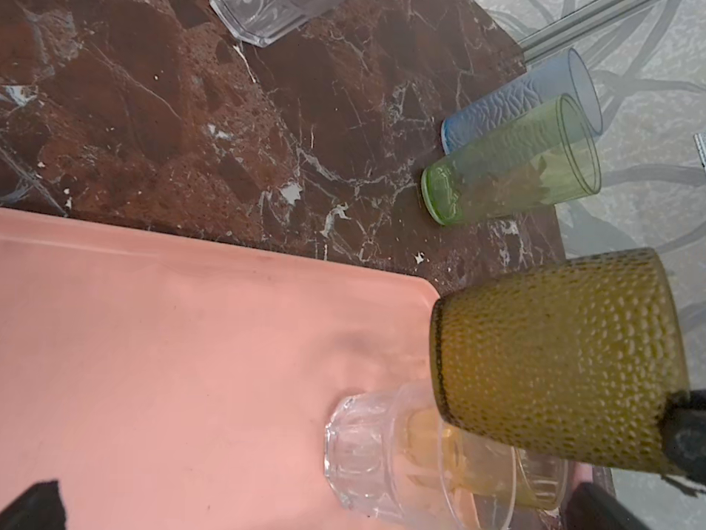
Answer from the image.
After a pan to centre the tray located at (138, 365) that stops halfway, on which side of centre does the tray located at (138, 365) remain, left or right?
left

If the tray located at (138, 365) were pushed sideways toward the image's nearest edge, would it go left or right?
left

